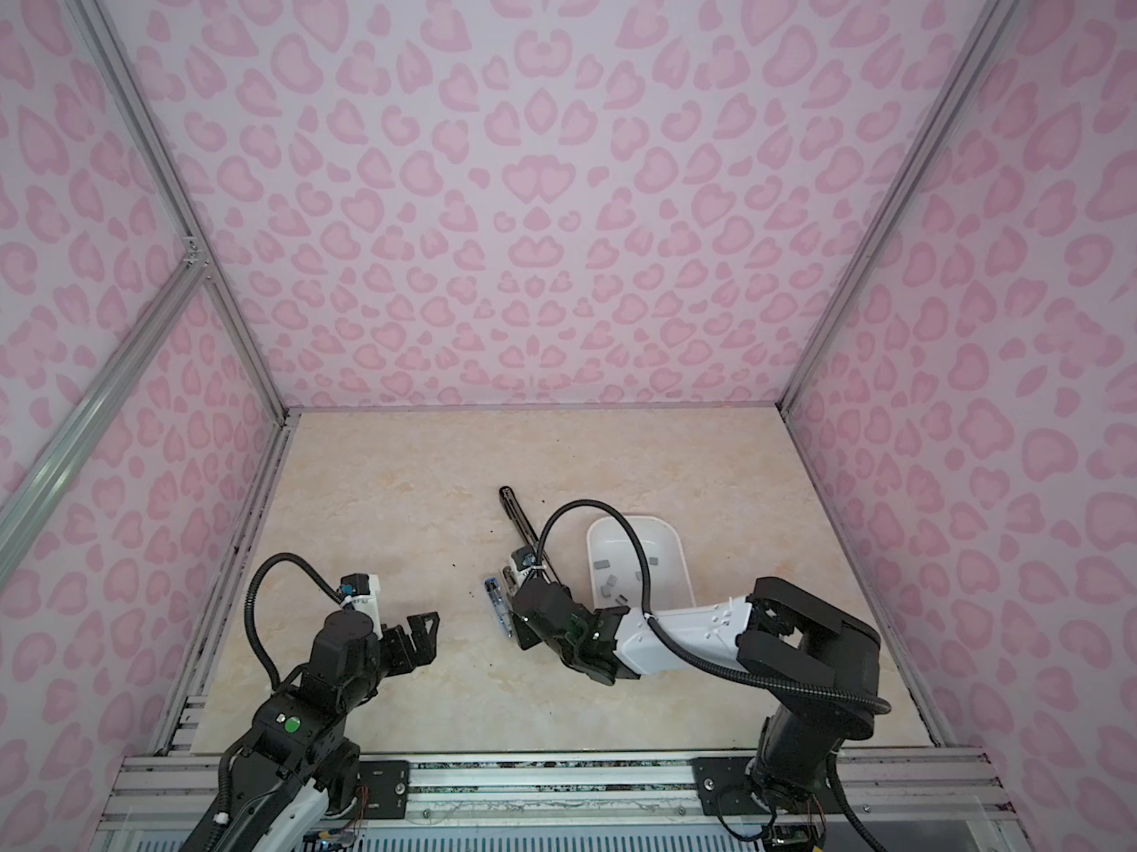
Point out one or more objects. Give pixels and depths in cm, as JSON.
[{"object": "aluminium base rail", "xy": [902, 794], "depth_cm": 74.4}]
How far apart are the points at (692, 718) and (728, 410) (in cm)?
70.1
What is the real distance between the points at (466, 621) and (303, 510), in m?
0.41
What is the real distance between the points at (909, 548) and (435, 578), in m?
0.83
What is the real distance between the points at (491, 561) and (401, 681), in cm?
25.4
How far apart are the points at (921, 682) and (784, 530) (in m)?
0.31
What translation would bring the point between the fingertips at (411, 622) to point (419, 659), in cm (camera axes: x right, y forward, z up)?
2.8, -9.1, -2.3
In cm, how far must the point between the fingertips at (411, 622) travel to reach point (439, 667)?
10.7
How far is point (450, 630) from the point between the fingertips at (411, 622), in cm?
11.2
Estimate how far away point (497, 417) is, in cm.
121.9
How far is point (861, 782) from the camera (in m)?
0.76
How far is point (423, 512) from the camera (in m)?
1.05
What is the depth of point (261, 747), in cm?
54.9
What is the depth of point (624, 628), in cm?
63.3
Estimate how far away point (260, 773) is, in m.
0.53
